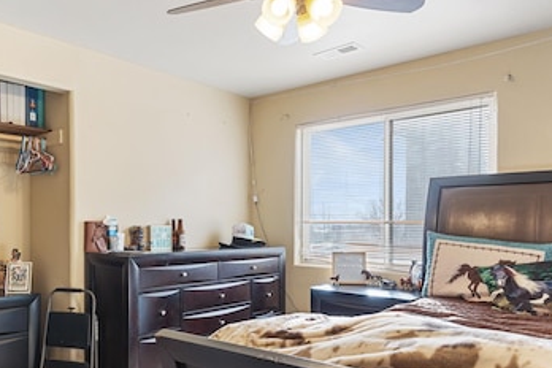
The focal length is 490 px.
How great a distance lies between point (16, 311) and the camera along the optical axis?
9.68 feet

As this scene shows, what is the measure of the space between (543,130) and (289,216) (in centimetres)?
207

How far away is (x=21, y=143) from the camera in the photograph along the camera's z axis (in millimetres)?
3289

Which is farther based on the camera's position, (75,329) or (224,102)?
(224,102)

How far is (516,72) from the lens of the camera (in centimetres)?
348

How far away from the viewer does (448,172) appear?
3.77 meters

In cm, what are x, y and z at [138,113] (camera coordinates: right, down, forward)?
(-108, -55, 373)

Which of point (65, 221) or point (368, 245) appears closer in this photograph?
point (65, 221)

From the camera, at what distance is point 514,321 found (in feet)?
7.67

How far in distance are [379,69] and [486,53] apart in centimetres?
78

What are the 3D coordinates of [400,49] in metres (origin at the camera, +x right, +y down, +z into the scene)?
(0.87, -0.96, 3.63)

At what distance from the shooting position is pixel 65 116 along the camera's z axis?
3277mm

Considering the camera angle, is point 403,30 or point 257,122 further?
point 257,122

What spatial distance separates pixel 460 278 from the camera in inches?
118

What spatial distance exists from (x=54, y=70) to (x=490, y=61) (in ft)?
9.77

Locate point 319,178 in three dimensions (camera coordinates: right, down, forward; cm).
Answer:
(37, -5, 448)

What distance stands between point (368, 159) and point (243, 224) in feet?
4.05

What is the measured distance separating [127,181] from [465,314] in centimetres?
241

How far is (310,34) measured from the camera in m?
2.08

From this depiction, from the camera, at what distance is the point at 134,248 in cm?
361

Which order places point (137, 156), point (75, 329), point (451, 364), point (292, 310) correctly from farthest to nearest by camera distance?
point (292, 310) → point (137, 156) → point (75, 329) → point (451, 364)

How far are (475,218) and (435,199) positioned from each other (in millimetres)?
329

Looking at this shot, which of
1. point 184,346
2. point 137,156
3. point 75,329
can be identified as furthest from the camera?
point 137,156
